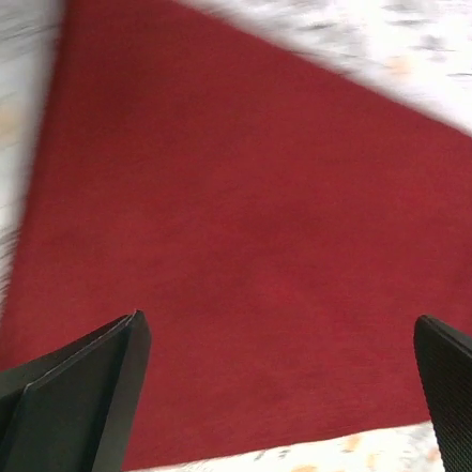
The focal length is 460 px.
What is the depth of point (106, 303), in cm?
22.0
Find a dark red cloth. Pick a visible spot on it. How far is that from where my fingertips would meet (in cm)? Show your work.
Where the fingertips would meet: pixel (278, 319), depth ~ 14.9 cm
Dark red cloth: pixel (258, 206), depth ~ 25.2 cm
Ahead = object depth - fingertip depth = 25.2 - 14.9 = 10.3 cm
Right of the fingertips ~ -1.2 cm
Down from the fingertips ~ -4.9 cm
Distance = sqrt(ahead**2 + right**2 + down**2) = sqrt(10.3**2 + (-1.2)**2 + (-4.9)**2) = 11.5 cm
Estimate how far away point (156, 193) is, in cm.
21.8
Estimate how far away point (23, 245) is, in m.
0.193
